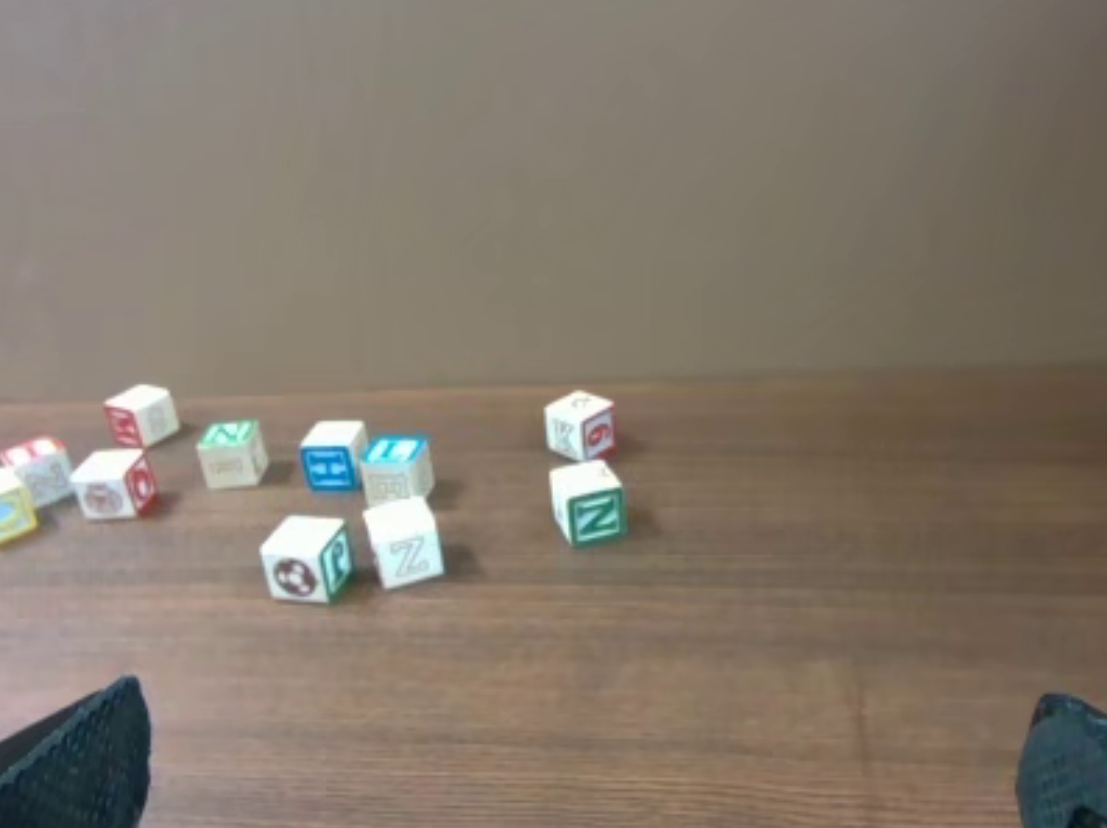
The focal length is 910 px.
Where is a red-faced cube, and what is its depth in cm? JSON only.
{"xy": [112, 478], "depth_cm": 49.9}
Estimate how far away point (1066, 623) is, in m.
0.38
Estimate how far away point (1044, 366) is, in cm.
60.4
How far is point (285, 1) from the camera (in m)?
0.55
